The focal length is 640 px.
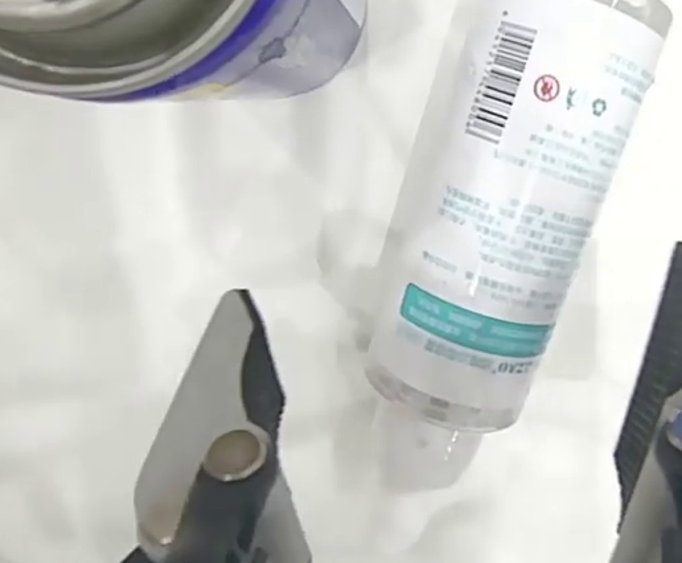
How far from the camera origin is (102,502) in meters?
0.218

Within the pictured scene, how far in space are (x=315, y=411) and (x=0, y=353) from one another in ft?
0.305

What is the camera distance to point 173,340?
20.0 centimetres

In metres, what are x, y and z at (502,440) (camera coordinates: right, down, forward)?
(0.047, 0.050, 0.191)

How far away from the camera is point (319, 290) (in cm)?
19.1

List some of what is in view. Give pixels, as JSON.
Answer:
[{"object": "clear bottle", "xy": [524, 161]}]

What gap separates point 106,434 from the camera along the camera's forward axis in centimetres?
21.1

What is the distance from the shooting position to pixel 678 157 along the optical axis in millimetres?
164

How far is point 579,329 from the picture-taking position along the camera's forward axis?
0.179m

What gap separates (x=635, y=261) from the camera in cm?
17.2

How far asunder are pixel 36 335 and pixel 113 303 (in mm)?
25

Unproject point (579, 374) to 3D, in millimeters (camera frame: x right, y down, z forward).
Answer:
(69, 30, 183)

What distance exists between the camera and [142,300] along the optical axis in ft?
0.654
